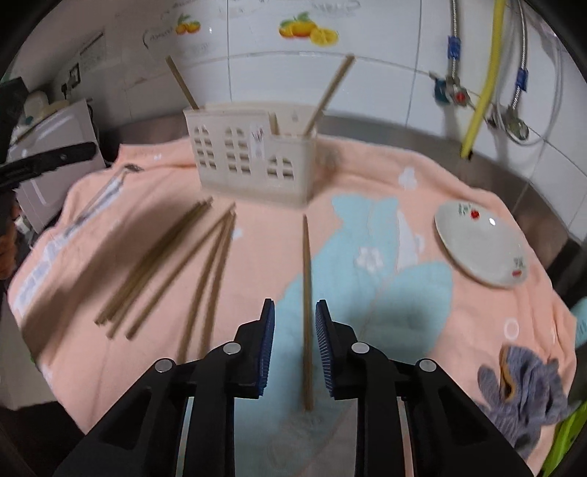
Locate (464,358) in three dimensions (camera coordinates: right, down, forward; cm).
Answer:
(17.6, 11.2, 16.2)

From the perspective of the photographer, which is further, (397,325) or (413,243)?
(413,243)

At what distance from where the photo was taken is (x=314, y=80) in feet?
1.00

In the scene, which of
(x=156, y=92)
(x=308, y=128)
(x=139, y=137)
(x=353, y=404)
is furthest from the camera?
(x=139, y=137)

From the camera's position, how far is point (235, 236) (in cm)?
28.2

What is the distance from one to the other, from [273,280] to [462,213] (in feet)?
1.08

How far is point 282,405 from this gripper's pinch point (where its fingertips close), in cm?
9.2

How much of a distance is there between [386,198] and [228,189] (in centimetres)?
25.8

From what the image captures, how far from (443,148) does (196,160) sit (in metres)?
0.41

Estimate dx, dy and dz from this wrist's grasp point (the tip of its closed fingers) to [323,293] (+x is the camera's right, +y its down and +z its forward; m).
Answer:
(0.031, 0.009, 0.098)

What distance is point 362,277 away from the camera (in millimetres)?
242

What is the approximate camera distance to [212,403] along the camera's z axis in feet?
0.17

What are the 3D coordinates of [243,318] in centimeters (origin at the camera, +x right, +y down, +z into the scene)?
(-4.7, 6.6, 20.6)

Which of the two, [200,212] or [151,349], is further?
[200,212]

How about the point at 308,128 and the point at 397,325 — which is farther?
the point at 308,128

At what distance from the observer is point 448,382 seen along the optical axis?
0.168 ft

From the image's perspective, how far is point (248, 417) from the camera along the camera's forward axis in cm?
14.2

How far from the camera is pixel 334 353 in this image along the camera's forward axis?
0.249 ft

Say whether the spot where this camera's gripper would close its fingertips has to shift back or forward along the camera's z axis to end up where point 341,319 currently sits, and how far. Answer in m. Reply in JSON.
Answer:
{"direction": "forward", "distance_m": 0.077}

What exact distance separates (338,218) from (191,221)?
20.9 cm

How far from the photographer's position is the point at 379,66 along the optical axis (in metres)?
0.26

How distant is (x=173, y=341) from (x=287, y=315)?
116 mm

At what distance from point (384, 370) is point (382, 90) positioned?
1.290ft

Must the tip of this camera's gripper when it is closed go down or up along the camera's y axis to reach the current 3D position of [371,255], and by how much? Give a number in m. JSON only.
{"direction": "up", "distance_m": 0.029}

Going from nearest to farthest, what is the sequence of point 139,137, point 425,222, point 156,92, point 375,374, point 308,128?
point 375,374, point 308,128, point 425,222, point 156,92, point 139,137

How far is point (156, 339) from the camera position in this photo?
0.18m

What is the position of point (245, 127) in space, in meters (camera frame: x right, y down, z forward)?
(-0.058, -0.151, 0.247)
